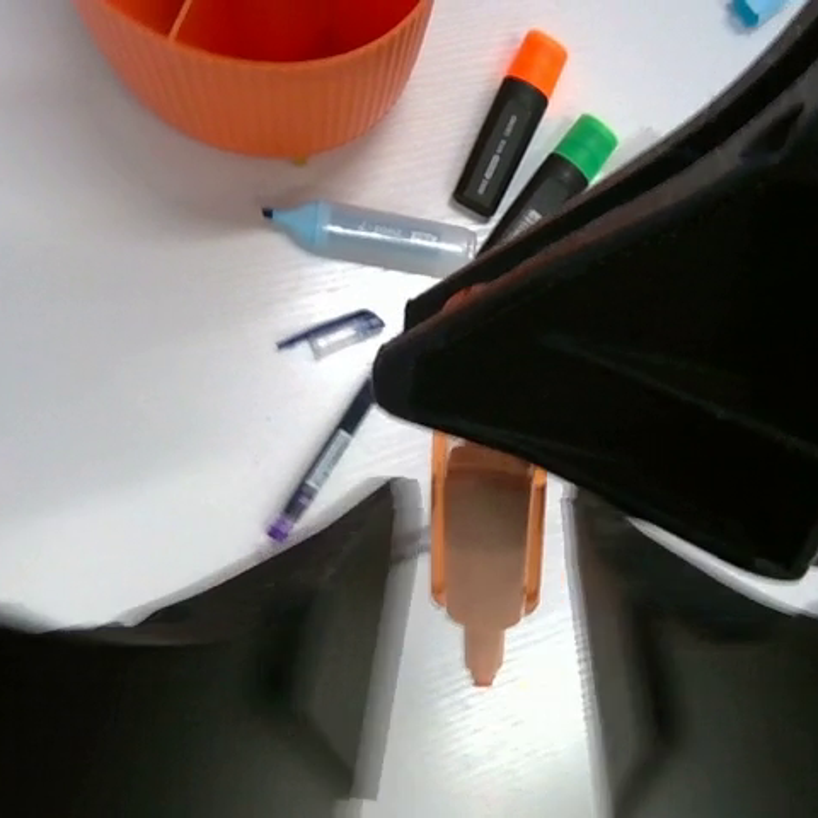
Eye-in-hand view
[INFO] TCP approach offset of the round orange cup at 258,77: 16.5 centimeters
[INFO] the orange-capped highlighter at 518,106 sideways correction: 1.1 centimeters to the right
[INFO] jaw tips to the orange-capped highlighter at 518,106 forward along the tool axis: 26.3 centimeters
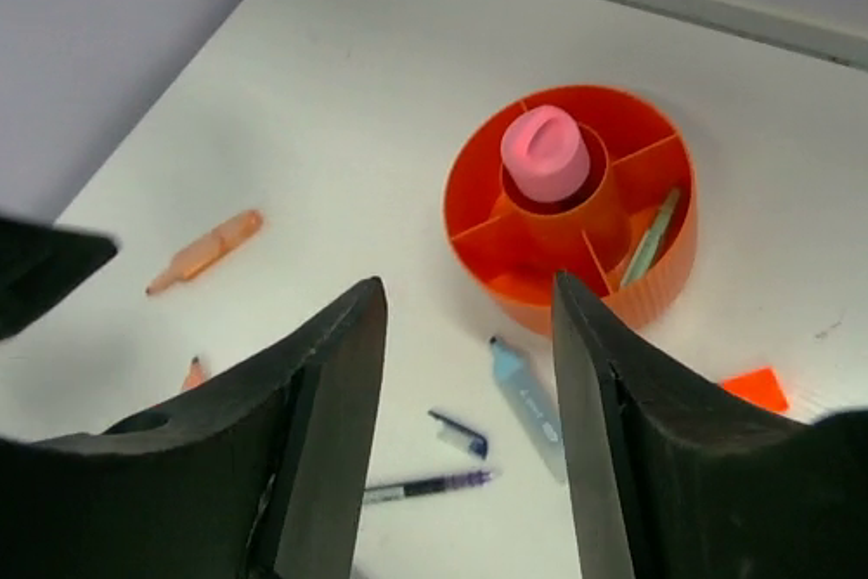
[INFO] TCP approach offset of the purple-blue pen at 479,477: 6.0 centimeters
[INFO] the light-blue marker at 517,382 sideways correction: 2.2 centimeters to the right
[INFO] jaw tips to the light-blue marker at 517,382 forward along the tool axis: 11.2 centimeters
